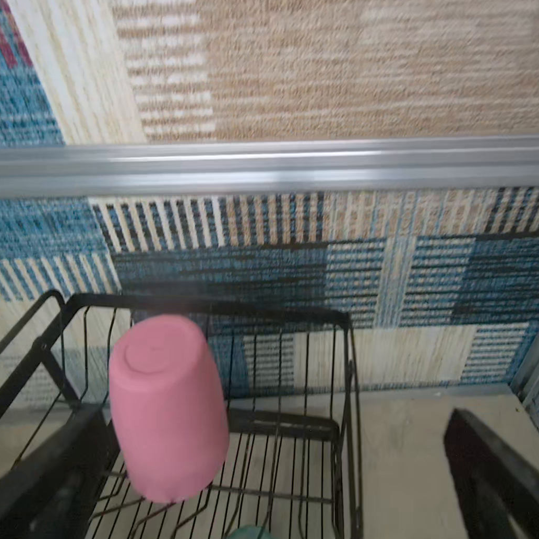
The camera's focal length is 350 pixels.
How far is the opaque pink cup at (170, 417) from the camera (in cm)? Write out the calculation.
True size ≈ 12.2 cm
Edge pixels: (145, 319), (190, 496)
Apparent size = √((190 − 145)² + (496 − 319)²) = 183 px
Distance = focal length × true size ÷ apparent size = 350 × 12.2 ÷ 183 = 23.3 cm
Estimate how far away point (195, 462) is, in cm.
24.5
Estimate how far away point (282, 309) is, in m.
0.333
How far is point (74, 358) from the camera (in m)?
0.504
